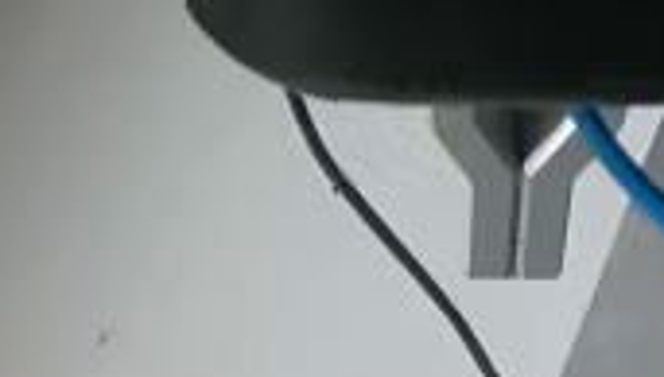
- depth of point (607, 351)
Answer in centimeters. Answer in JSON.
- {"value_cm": 31.3}
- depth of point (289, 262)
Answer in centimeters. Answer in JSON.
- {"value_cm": 131.1}
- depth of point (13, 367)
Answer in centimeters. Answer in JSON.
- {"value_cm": 145.8}
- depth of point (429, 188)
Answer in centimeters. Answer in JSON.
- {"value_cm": 125.8}
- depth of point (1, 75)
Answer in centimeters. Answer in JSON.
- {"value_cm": 174.9}
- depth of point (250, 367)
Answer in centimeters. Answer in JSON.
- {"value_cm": 127.3}
